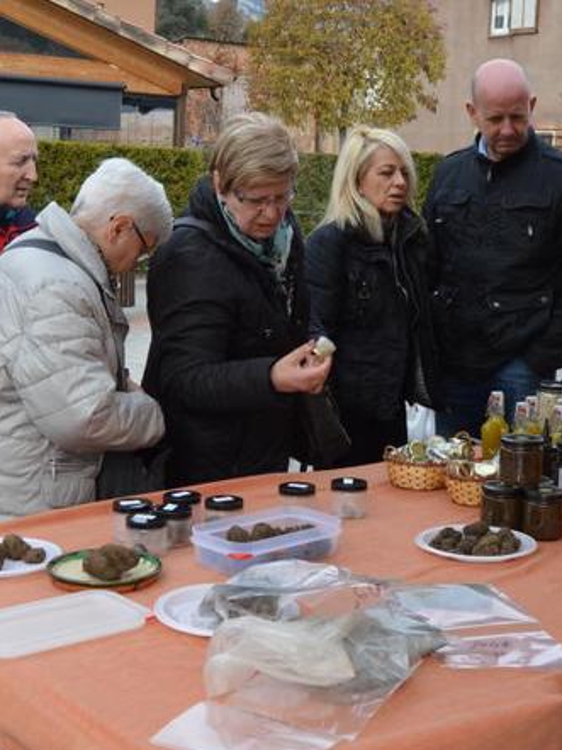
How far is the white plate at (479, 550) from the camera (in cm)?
235.7
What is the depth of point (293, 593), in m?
1.875
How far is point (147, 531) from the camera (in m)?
2.264
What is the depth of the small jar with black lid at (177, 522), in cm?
232.4
